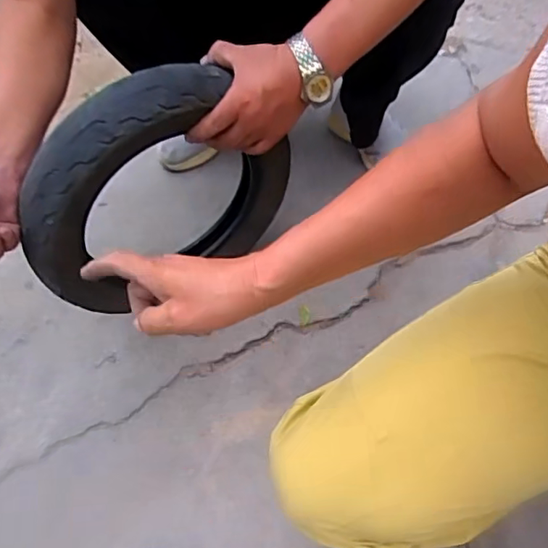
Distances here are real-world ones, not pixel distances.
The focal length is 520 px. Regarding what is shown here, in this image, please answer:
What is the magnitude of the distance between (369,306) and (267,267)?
1.464 ft

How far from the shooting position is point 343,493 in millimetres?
431

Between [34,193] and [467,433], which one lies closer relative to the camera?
[467,433]

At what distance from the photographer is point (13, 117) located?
66.1 centimetres

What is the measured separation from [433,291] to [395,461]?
44.4 centimetres

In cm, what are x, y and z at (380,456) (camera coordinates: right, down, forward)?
(9.1, 15.7, 42.4)

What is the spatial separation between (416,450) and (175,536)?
358 millimetres

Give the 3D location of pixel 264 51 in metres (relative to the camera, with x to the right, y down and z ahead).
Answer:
(-0.006, -0.237, 0.632)

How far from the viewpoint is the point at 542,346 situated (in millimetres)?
418

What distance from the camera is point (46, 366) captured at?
82.1 cm

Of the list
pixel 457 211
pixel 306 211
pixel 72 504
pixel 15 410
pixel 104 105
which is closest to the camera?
pixel 457 211

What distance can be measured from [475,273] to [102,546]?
2.132ft

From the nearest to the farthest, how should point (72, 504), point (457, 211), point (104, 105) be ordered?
point (457, 211) < point (104, 105) < point (72, 504)

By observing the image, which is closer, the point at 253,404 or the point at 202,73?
the point at 202,73

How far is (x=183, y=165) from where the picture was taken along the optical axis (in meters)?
1.075

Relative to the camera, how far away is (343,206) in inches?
16.10

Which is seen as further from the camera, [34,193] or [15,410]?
[15,410]

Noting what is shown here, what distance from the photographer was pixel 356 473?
42.7 cm

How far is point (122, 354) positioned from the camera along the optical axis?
0.827 m

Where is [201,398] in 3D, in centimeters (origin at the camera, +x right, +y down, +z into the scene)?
(-10.3, 18.1, 74.2)

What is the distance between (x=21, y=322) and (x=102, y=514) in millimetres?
374

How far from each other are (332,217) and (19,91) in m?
0.462

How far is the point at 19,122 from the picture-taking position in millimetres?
663
